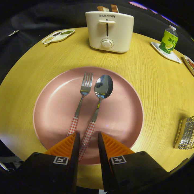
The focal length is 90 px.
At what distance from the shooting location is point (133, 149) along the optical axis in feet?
0.448

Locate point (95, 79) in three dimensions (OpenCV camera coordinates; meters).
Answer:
(-0.002, -0.043, 0.186)

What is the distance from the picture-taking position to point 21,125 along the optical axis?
15.8 centimetres

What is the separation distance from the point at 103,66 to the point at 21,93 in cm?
26.1

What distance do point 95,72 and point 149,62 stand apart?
0.622 ft

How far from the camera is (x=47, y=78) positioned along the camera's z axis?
214 mm

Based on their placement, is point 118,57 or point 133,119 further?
point 118,57

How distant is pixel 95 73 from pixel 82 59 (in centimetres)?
9.5

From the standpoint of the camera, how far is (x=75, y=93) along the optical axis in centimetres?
18.1

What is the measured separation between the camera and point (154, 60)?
9.12 inches

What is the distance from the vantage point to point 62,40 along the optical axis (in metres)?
0.314

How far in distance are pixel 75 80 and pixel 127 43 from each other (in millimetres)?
192

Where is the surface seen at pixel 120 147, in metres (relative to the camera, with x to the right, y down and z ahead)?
(0.030, 0.072, 0.091)

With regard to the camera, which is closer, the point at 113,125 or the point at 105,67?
the point at 113,125

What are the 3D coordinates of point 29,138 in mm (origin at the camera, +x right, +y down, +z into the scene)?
(-164, 116, 145)

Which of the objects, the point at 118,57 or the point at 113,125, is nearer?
the point at 113,125

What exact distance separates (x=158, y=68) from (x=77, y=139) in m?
0.305

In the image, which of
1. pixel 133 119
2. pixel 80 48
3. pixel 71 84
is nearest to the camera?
pixel 133 119

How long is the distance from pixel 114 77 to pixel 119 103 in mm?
59

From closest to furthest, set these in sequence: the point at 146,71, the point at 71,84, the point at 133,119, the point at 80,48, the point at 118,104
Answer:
the point at 133,119
the point at 118,104
the point at 71,84
the point at 146,71
the point at 80,48

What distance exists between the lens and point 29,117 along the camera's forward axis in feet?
0.553

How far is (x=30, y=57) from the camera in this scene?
279 millimetres

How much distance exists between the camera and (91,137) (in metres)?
0.142
